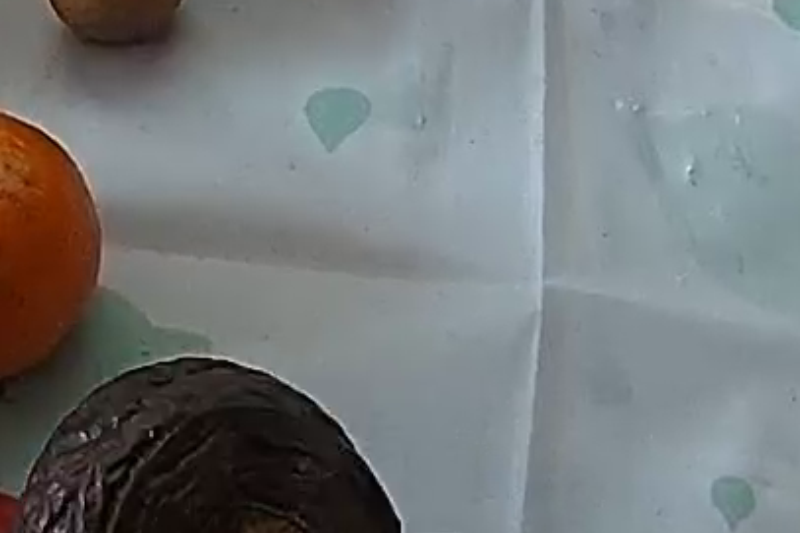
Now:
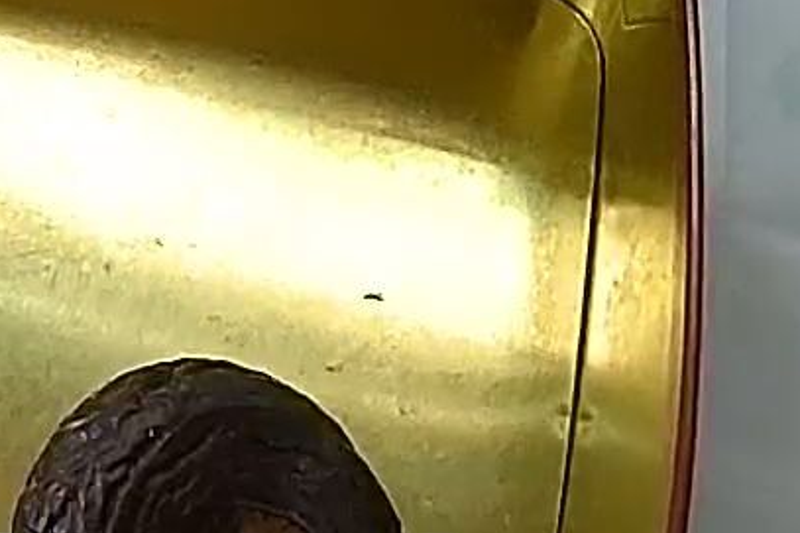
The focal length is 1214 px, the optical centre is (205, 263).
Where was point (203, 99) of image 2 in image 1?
out of view
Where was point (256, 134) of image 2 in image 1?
out of view
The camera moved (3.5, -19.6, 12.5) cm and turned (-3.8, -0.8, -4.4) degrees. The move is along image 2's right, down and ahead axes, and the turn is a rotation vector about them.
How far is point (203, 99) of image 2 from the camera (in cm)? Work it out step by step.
Match in image 1: out of view, so can't triangulate
Depth by eye ~ 19.1 cm
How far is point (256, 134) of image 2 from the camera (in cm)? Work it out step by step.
Match in image 1: out of view, so can't triangulate
Depth by eye ~ 18.8 cm
